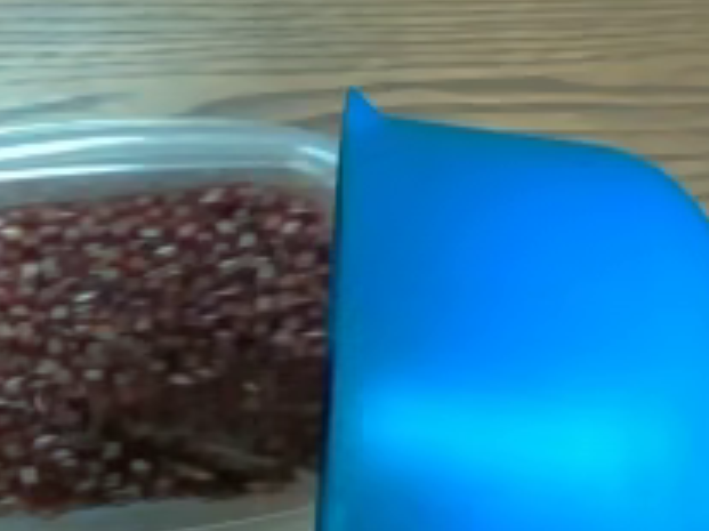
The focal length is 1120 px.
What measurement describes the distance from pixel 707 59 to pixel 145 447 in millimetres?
262

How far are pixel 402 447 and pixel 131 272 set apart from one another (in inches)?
8.90

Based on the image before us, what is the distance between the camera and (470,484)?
0.11 m

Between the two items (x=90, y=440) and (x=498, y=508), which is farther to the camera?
(x=90, y=440)

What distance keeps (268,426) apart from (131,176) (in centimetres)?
8.3

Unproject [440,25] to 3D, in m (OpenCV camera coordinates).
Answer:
(0.031, -0.086, 0.397)

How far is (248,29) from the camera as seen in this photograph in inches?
14.80

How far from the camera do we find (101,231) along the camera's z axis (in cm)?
31.9

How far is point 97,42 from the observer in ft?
1.18

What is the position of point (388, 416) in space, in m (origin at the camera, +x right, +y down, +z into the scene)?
(0.003, 0.014, 0.107)

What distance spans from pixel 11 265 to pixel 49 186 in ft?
0.10

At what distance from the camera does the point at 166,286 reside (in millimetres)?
323

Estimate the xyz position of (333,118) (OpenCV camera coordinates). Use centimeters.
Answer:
(-0.7, -5.1, 38.4)

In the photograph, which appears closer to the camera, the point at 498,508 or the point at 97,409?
the point at 498,508

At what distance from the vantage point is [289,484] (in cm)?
32.7

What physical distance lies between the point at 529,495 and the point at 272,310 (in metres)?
0.23

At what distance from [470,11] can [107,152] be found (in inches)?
6.59

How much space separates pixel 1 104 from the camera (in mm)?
350

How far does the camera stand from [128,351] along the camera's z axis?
0.32 metres

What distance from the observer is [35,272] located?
31.4cm
